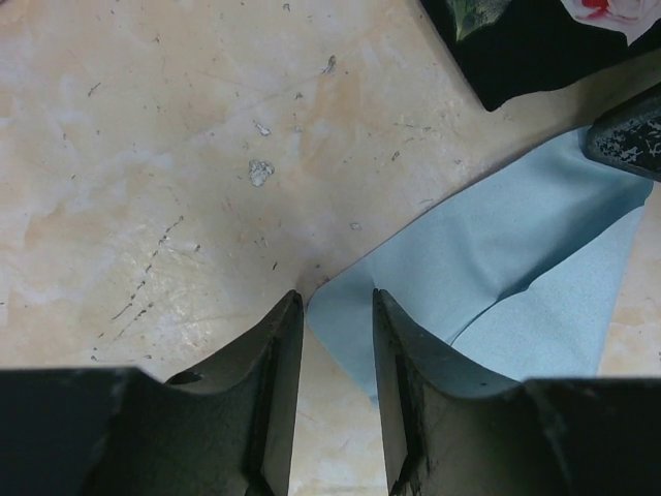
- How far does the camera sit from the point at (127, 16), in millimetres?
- 130 millimetres.
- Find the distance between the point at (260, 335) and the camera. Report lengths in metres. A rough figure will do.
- 0.10 metres.
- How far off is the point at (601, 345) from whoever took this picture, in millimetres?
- 160 millimetres.
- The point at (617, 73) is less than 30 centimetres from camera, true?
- Yes.
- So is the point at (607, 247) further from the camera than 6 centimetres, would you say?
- Yes.
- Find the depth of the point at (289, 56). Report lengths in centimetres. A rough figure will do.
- 13 centimetres.
